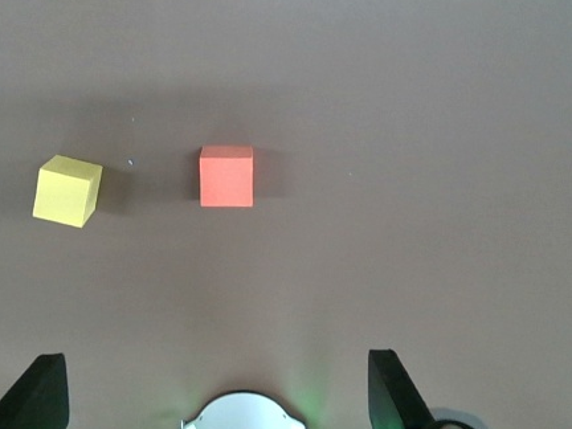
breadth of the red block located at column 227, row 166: 2.4 inches
